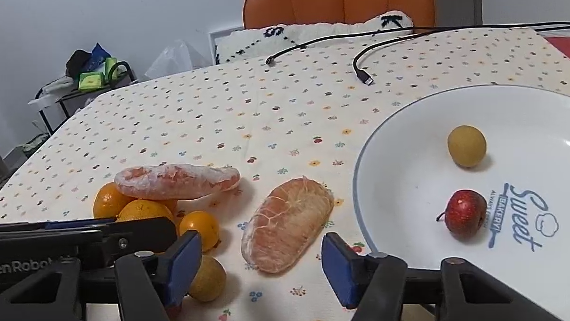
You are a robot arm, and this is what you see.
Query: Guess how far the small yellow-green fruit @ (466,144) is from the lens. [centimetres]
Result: 19.7 cm
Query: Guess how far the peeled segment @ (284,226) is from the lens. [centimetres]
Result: 19.8 cm
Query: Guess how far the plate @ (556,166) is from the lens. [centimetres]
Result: 17.7 cm
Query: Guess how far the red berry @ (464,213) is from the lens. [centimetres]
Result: 15.5 cm
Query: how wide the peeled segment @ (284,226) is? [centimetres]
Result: 3.6 cm
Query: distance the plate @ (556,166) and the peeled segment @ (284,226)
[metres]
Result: 0.188 m
